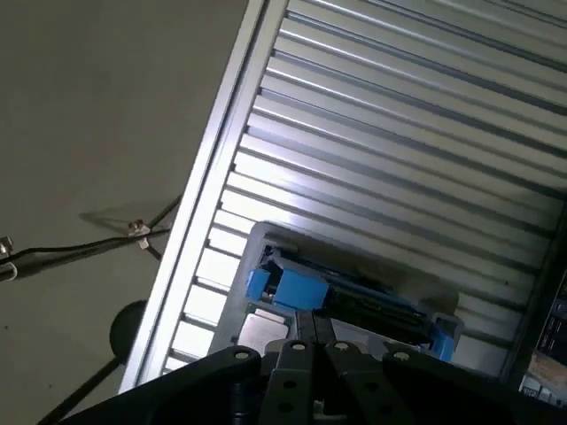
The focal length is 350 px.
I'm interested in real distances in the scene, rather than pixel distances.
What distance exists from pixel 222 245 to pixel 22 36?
4.239 feet

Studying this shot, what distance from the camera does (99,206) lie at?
3.746 ft

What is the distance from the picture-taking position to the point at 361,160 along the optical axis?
34.9 centimetres

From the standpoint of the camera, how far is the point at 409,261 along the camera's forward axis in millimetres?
350

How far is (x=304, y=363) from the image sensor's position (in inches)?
3.82

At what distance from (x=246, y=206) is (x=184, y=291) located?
0.345 feet

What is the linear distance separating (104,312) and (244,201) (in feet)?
3.344

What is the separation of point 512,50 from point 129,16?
1.191 metres

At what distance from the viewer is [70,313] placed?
1.147 meters

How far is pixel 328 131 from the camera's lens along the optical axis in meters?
0.350

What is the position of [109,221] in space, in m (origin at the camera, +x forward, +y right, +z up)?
(1.142, -0.568, -0.014)

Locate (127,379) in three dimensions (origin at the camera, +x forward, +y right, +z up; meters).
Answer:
(0.349, -0.157, -0.163)

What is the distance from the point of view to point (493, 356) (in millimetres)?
353

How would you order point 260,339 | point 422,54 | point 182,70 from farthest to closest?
1. point 182,70
2. point 422,54
3. point 260,339

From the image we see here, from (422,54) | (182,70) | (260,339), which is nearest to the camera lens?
(260,339)

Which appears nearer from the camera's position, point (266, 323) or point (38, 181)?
point (266, 323)

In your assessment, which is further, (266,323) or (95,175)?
(95,175)

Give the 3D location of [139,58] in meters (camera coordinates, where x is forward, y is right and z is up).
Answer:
(1.142, -0.471, 0.521)

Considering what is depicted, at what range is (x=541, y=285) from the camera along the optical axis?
0.347 meters

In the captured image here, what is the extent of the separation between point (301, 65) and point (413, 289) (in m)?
0.251

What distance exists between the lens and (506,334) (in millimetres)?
353

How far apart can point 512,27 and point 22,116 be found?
1.360 meters

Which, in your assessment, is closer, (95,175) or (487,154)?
(487,154)
